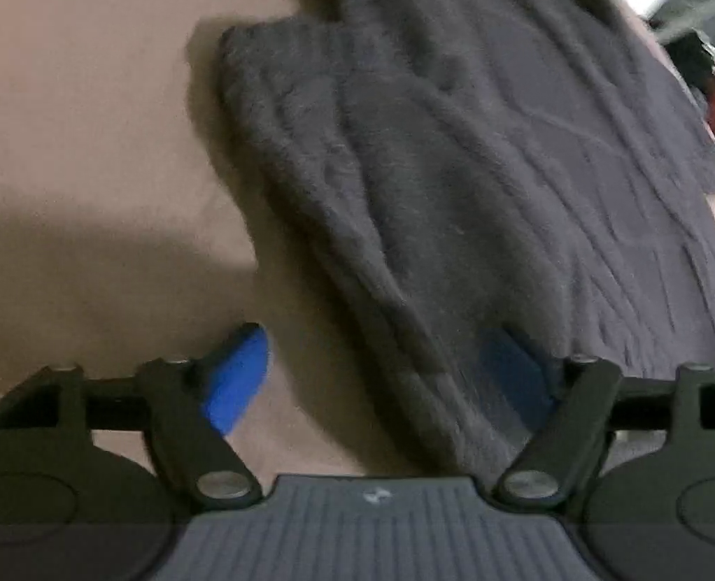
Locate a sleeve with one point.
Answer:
(312,172)

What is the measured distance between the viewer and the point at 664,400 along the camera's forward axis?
89mm

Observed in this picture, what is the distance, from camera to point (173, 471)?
0.07 meters

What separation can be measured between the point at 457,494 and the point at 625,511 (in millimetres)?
22

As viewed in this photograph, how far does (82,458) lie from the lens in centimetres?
6.5

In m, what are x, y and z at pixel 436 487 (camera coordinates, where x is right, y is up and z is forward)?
(0.010, -0.027, 0.066)

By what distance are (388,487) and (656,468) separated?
0.04 metres

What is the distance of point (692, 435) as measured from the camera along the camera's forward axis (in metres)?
0.07

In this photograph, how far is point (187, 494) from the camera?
0.06 meters

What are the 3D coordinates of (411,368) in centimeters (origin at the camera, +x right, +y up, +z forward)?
(1.6, -2.4, 15.8)

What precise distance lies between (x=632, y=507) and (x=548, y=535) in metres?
0.01

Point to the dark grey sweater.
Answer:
(508,144)

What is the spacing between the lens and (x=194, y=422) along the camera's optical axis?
0.269 ft

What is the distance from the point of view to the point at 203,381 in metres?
0.10

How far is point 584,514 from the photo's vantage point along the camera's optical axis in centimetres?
5.8

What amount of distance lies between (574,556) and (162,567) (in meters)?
0.05
